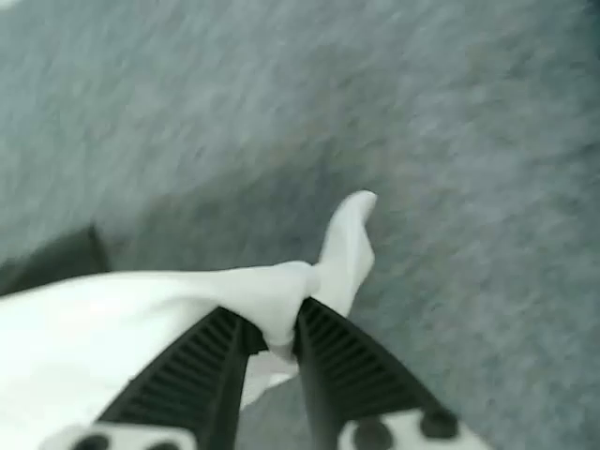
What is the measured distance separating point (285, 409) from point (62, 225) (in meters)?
0.191

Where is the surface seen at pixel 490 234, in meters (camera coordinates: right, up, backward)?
(0.121, -0.006, -0.267)

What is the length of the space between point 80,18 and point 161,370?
33.8cm

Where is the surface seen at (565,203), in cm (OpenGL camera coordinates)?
(16.9, 1.4, -26.9)

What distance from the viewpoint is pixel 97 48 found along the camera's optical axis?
1.060 feet

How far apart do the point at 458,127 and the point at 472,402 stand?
6.82 inches

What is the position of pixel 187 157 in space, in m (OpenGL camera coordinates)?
(-0.077, 0.047, -0.295)

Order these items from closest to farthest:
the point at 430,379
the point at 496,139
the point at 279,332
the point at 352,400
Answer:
the point at 352,400
the point at 279,332
the point at 430,379
the point at 496,139

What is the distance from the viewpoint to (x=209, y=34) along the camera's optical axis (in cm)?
31.8

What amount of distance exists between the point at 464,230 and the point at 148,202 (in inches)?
8.23

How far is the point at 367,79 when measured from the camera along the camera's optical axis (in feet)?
0.983

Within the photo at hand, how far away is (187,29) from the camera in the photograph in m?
0.321

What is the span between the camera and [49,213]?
29.2 centimetres

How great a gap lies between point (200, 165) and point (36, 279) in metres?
0.131

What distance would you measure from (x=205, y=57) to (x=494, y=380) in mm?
288

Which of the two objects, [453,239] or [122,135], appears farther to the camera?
[122,135]

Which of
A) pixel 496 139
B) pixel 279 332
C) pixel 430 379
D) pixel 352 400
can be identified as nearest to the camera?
pixel 352 400

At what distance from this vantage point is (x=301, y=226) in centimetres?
27.7

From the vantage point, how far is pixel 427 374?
0.249 m

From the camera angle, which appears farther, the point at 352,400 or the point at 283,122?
the point at 283,122

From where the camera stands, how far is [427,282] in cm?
26.2

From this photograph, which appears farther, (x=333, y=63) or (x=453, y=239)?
(x=333, y=63)

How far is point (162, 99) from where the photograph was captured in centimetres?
30.8
